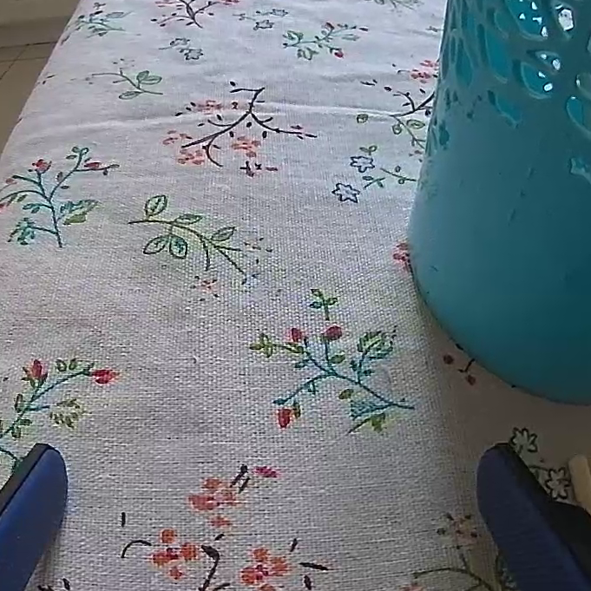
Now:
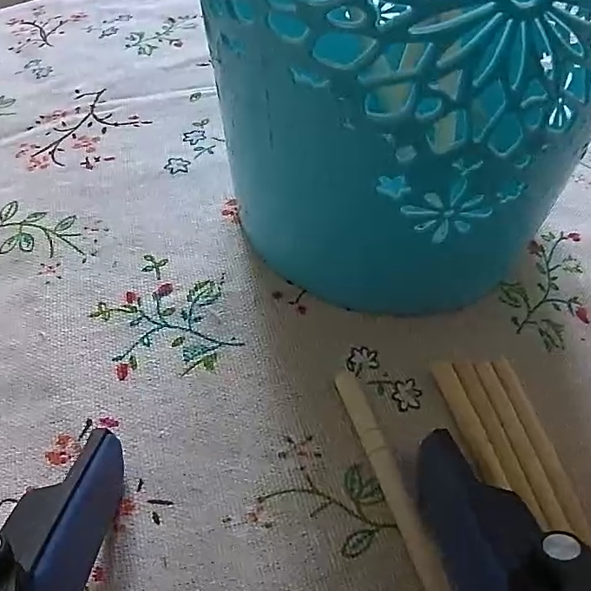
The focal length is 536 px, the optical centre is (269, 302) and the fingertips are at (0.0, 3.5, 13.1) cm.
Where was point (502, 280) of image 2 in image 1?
out of view
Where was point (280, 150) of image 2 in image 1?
[523, 231]
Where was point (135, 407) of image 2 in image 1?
[296, 460]
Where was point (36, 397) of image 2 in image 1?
[183, 429]
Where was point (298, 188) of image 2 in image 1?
[523, 270]
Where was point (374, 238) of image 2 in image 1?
[567, 328]
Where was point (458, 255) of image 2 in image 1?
out of view
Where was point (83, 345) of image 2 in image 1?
[241, 380]
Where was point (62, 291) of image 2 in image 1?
[218, 312]
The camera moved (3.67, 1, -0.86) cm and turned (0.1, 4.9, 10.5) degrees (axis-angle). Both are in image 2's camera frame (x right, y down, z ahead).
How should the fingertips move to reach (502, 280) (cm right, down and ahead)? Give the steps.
In image 1: out of view, so can't triangulate
Depth by eye: about 15.1 cm
Right of the camera: about 7.1 cm
Down from the camera: about -0.7 cm
Offset = (right, down, depth) - fingertips = (7.1, -0.7, 15.1) - (0.0, 3.5, 13.1) = (7.1, -4.2, 2.0) cm
If I closed now, would that point be between the fingertips? no
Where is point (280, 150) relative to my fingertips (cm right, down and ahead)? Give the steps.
In image 1: (523, 231)
Lens distortion: too large to triangulate
Depth by eye: about 11.4 cm
Right of the camera = (x - centre x) * depth / focal length = (280 - 269) * 11.4 / 536 = 0.2 cm
Down from the camera = (y - centre y) * depth / focal length = (150 - 302) * 11.4 / 536 = -3.2 cm
Offset = (right, down, depth) - fingertips = (0.2, -3.2, 11.4) - (0.0, 3.5, 13.1) = (0.2, -6.7, -1.7) cm
If I closed now, would that point be between the fingertips? no
